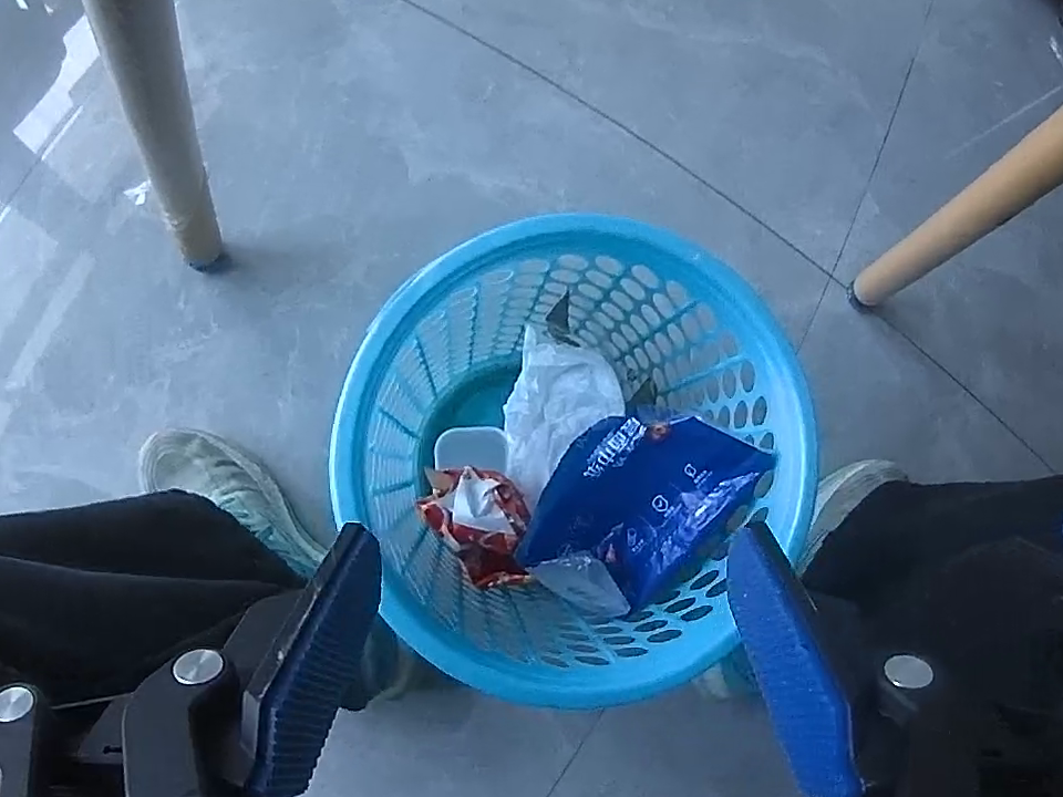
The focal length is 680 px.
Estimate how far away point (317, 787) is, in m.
0.512
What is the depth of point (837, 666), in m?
0.079
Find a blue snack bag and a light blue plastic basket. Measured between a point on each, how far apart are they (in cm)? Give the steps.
Blue snack bag: pixel (643, 490), depth ≈ 42.7 cm
Light blue plastic basket: pixel (662, 306), depth ≈ 43.5 cm
Offset across the image ≈ 11.9 cm
Depth offset = 43.5 - 42.7 = 0.8 cm
Total distance = √(offset across the image² + depth offset²) = √(11.9² + 0.8²) = 11.9 cm
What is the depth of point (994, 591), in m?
0.325
